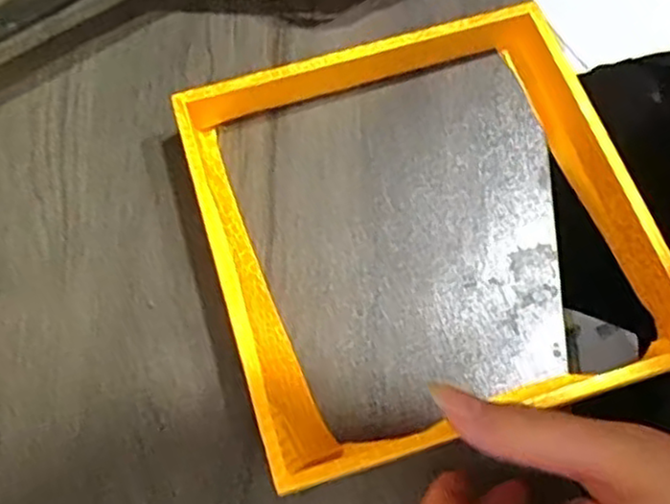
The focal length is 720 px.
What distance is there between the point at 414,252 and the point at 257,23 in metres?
0.141

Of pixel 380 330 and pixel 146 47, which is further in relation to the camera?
pixel 146 47

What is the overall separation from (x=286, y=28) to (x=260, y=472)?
21.0 centimetres

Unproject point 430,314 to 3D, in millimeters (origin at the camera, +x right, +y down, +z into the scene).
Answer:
(41, 26, 306)

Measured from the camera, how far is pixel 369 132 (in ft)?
1.096

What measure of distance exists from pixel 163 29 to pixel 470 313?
20.3 centimetres

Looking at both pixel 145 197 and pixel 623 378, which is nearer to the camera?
pixel 623 378

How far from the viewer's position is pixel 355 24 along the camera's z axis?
1.167ft

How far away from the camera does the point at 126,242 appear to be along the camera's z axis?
0.314 meters

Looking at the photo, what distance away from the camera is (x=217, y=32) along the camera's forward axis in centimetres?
35.5

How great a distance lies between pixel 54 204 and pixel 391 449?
186mm

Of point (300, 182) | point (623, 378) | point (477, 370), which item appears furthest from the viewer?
point (300, 182)

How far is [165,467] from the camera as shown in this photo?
28.6 cm

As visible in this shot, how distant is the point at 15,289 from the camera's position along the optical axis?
311 mm

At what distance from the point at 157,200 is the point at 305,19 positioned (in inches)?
4.64

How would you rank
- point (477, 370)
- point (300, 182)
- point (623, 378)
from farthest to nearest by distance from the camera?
point (300, 182) → point (477, 370) → point (623, 378)

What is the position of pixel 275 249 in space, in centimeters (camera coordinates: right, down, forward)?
(-2.6, -0.1, 31.5)

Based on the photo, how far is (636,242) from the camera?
11.64 inches

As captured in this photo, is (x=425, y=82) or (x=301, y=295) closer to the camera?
(x=301, y=295)

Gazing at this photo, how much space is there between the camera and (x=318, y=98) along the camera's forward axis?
0.337 metres

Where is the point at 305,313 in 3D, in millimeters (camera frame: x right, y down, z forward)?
(-13, 26, 305)

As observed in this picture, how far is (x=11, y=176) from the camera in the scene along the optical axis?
33.1 cm

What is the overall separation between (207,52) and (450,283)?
163 mm
